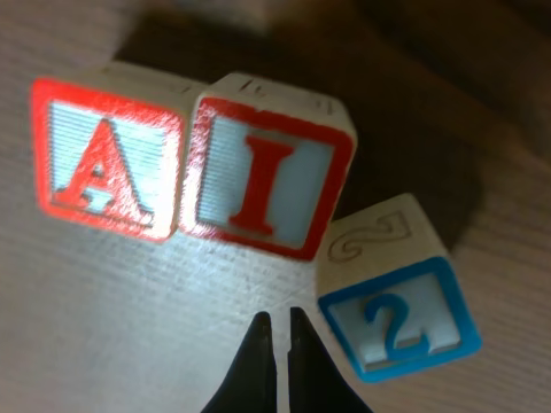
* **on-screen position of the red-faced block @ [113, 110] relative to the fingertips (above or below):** Above.
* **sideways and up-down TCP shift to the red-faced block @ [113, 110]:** Left by 3 centimeters, up by 6 centimeters.
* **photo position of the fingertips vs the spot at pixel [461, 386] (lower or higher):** Higher.
